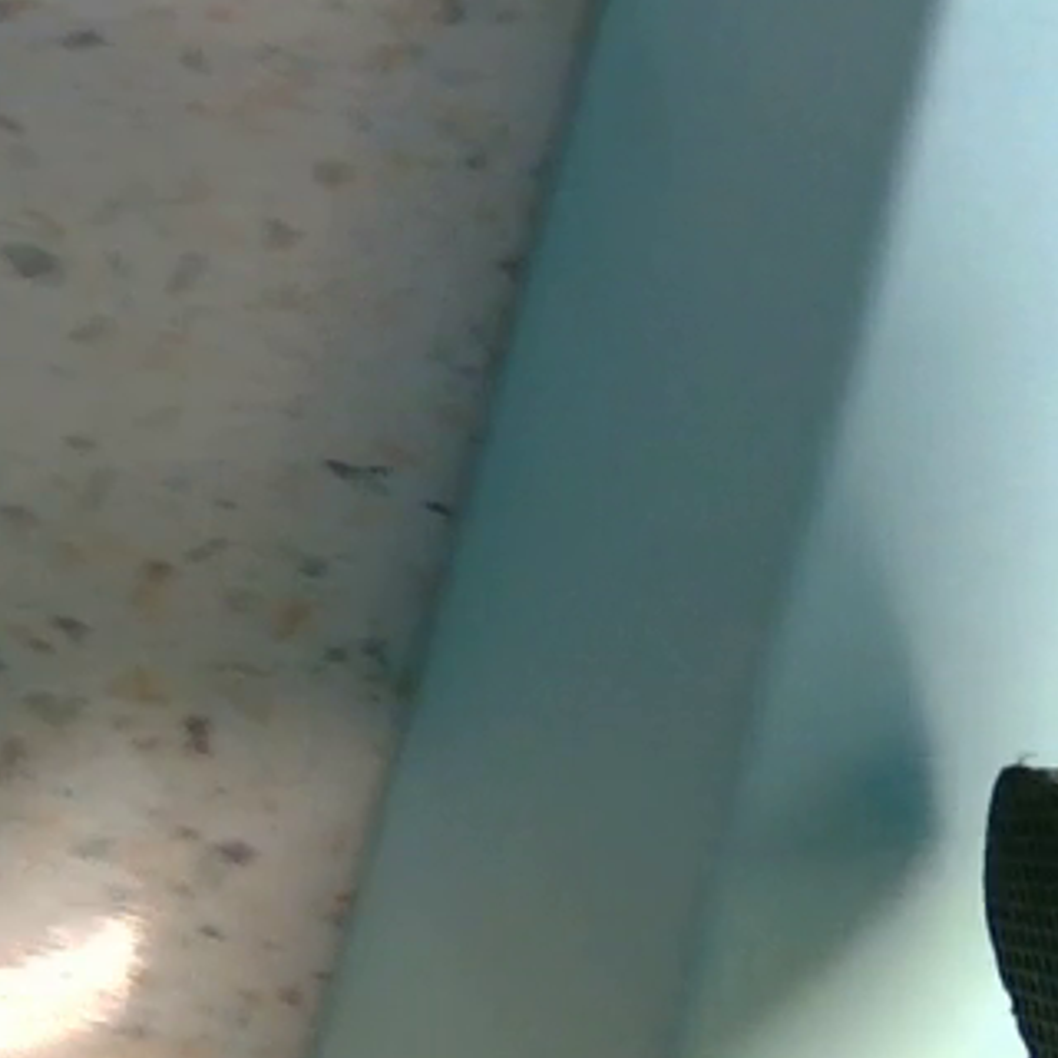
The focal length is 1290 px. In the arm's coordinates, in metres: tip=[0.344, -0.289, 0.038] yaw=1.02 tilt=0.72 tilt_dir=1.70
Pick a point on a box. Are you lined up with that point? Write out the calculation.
Box: pixel (960, 428)
Spot straight below the gripper: (290, 734)
Error right in the picture ≈ 0.032 m
Error up in the picture ≈ 0.029 m
Picture right, in the arm's axes = (cos(yaw), sin(yaw)) = (cos(1.02), sin(1.02)) = (0.523, 0.852)
Picture up, in the arm's axes = (-sin(yaw), cos(yaw)) = (-0.852, 0.523)
Move = error right × picture right + error up × picture up = 0.032 × (0.523, 0.852) + 0.029 × (-0.852, 0.523) = (-0.008, 0.042) m
New position = tip + move = (0.344, -0.289) + (-0.008, 0.042) = (0.336, -0.247) m
Length of the move = √((-0.008)² + 0.042²) = 0.043 m
Lined up (within 0.02 m)? 0.043 ≥ 0.02, so no
